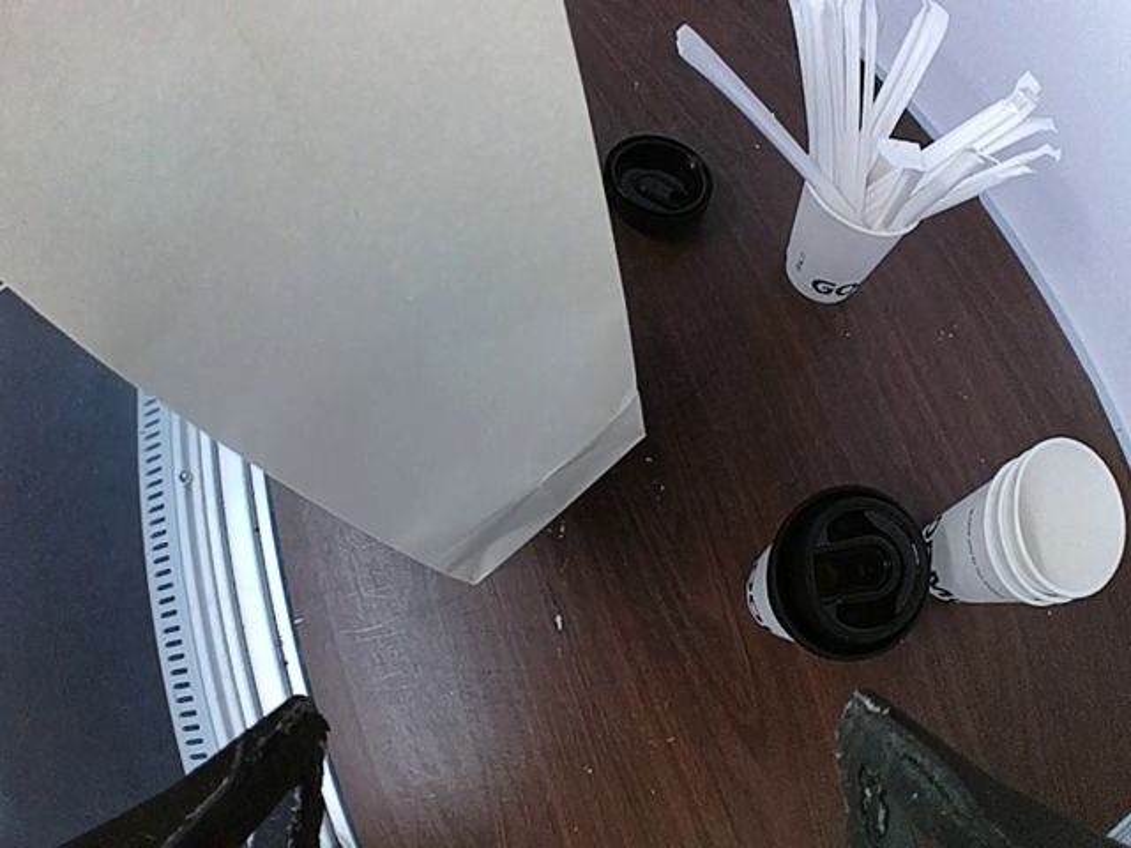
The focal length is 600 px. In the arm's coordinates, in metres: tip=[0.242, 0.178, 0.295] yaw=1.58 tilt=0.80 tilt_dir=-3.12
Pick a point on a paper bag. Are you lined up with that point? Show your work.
Paper bag: at (221, 207)
Going straight down, the gripper lands at: (590, 675)
Gap right in the image ≈ -0.077 m
Gap up in the image ≈ 0.102 m
Image right, in the arm's axes = (cos(yaw), sin(yaw)) = (cos(1.58), sin(1.58)) = (-0.009, 1.000)
Image up, in the arm's axes = (-sin(yaw), cos(yaw)) = (-1.000, -0.009)
Move = gap right × image right + gap up × image up = -0.077 × (-0.009, 1.000) + 0.102 × (-1.000, -0.009) = (-0.101, -0.078) m
Goal = tip + move = (0.242, 0.178) + (-0.101, -0.078) = (0.141, 0.100) m
Distance to move = √((-0.101)² + (-0.078)²) = 0.128 m
Lined up (within 0.02 m)? 0.128 ≥ 0.02, so no
